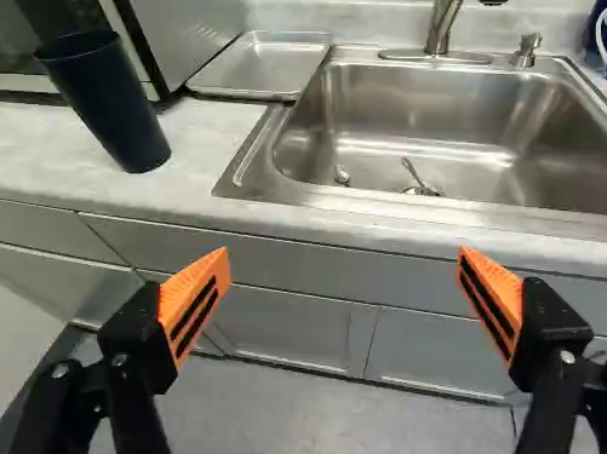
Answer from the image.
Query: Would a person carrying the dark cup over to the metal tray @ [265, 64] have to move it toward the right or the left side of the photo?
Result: right
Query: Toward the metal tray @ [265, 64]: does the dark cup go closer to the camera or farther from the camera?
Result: farther
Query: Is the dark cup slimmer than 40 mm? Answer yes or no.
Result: no
